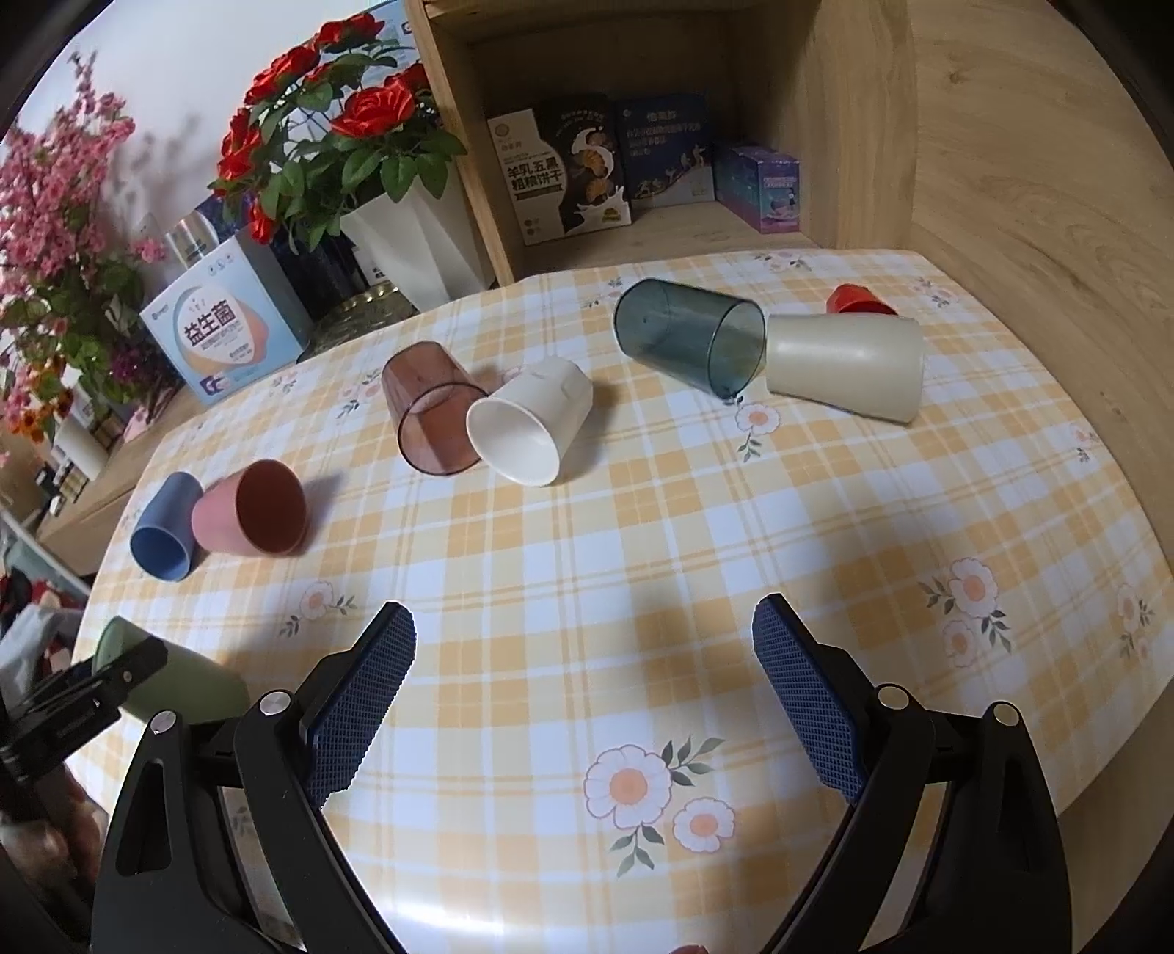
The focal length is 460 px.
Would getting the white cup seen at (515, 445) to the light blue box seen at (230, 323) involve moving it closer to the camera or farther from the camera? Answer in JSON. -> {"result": "farther"}
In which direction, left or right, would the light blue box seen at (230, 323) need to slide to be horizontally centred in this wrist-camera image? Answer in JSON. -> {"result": "right"}
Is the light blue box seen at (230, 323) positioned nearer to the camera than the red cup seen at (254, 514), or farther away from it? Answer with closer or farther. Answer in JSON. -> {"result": "farther"}
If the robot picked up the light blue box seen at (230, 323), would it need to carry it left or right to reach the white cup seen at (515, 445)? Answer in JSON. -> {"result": "right"}
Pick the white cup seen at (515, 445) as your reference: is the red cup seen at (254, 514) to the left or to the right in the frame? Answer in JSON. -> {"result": "left"}
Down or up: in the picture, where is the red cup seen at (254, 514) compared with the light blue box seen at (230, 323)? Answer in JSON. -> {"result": "down"}
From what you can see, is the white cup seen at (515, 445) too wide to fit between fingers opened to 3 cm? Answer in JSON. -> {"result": true}
